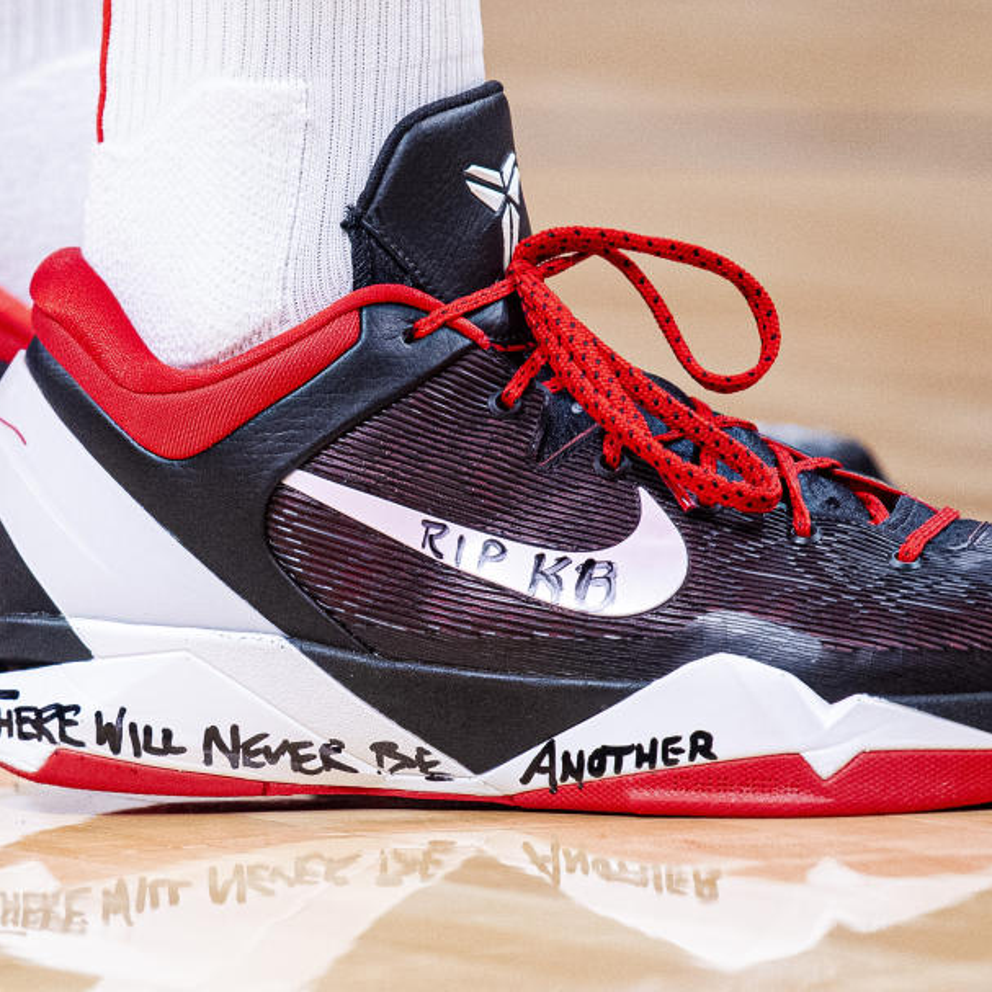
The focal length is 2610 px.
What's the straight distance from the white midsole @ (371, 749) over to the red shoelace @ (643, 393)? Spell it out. eleven centimetres
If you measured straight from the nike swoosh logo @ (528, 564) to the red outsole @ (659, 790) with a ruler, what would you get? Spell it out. six centimetres
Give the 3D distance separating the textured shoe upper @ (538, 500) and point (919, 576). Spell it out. nine centimetres
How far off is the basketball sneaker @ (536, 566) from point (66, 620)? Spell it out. twelve centimetres
